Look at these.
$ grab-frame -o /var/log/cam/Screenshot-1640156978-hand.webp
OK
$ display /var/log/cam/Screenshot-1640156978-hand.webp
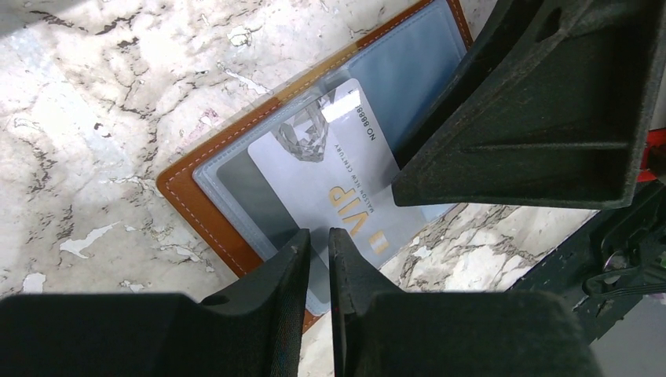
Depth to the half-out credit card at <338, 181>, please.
147 mm

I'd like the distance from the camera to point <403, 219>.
165 mm

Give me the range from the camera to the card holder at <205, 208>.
136 mm

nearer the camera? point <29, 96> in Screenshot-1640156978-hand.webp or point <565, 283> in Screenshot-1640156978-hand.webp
point <29, 96> in Screenshot-1640156978-hand.webp

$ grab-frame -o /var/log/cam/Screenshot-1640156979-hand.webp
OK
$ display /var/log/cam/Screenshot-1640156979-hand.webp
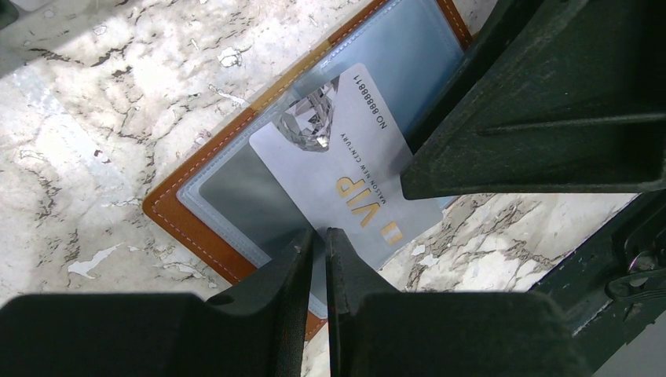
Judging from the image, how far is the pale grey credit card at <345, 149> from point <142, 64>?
83 mm

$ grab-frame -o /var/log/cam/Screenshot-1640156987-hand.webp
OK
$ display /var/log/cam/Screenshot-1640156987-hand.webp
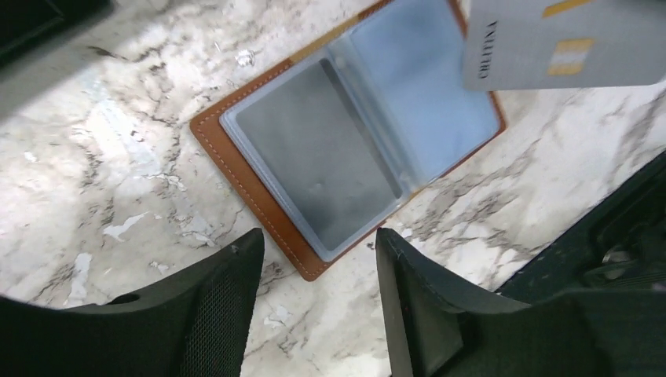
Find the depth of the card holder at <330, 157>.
175 mm

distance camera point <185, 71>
154 mm

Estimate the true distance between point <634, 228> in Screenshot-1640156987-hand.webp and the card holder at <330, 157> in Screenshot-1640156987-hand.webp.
281 mm

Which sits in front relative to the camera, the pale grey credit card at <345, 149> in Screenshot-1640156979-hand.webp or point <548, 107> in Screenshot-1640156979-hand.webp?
point <548, 107> in Screenshot-1640156979-hand.webp

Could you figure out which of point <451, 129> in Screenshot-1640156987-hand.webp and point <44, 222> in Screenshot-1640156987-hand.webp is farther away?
point <451, 129> in Screenshot-1640156987-hand.webp

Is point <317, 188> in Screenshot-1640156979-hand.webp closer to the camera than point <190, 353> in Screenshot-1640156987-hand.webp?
no

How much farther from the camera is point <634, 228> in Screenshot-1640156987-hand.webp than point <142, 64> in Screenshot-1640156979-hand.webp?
159 mm

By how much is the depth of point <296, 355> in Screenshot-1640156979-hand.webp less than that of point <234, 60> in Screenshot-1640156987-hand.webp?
69 mm

